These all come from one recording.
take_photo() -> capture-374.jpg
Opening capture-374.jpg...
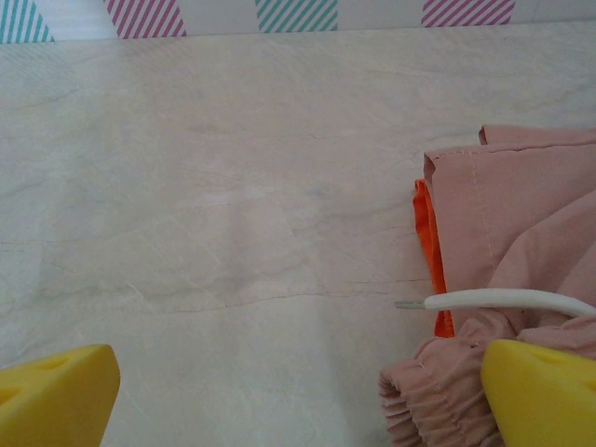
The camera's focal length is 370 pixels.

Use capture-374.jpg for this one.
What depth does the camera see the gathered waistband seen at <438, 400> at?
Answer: I'd say 10.0 cm.
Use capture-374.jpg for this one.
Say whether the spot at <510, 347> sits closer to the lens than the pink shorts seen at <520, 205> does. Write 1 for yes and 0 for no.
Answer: 1
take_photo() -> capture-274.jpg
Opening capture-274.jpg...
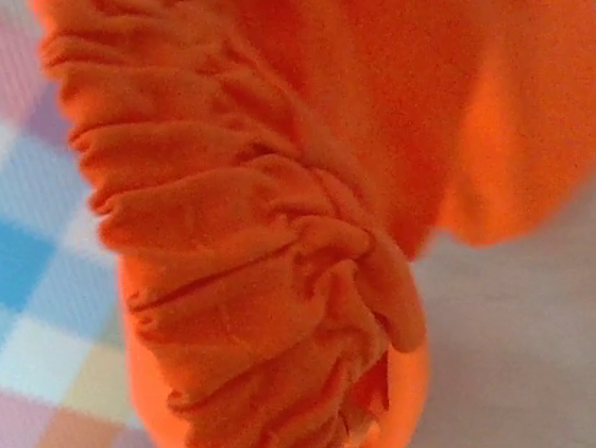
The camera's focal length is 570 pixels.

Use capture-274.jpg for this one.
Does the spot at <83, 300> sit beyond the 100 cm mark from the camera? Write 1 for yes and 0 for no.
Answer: 0
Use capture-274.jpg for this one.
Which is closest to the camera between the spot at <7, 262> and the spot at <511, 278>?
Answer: Going with the spot at <511, 278>.
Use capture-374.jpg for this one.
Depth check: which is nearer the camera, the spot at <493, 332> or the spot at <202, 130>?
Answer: Going with the spot at <493, 332>.
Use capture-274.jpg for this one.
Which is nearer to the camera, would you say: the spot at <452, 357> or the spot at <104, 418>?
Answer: I'd say the spot at <452, 357>.
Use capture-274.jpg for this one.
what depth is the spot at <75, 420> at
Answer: Around 63.8 cm.
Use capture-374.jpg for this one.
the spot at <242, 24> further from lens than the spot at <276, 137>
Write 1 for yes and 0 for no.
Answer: 1
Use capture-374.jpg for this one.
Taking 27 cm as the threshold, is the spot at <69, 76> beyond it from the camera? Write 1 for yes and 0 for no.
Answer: 1
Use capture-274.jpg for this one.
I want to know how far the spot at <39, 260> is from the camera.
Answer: Looks like 57.7 cm.
